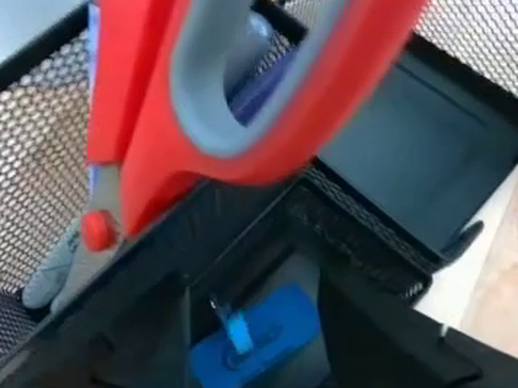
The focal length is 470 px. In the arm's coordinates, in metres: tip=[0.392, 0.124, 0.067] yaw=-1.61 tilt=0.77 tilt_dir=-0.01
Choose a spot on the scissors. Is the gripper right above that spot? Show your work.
Scissors: pixel (218, 67)
Where the gripper would land: (251, 284)
Gap right in the image ≈ -0.006 m
Gap up in the image ≈ 0.024 m
Image right, in the arm's axes = (cos(yaw), sin(yaw)) = (cos(-1.61), sin(-1.61)) = (-0.039, -0.999)
Image up, in the arm's axes = (-sin(yaw), cos(yaw)) = (0.999, -0.039)
Move = gap right · image right + gap up · image up = -0.006 · (-0.039, -0.999) + 0.024 · (0.999, -0.039) = (0.024, 0.005) m
New position = tip + move = (0.392, 0.124) + (0.024, 0.005) = (0.416, 0.129) m
Length of the move = √(0.024² + 0.005²) = 0.025 m
Lined up (within 0.02 m)? 0.025 ≥ 0.02, so no
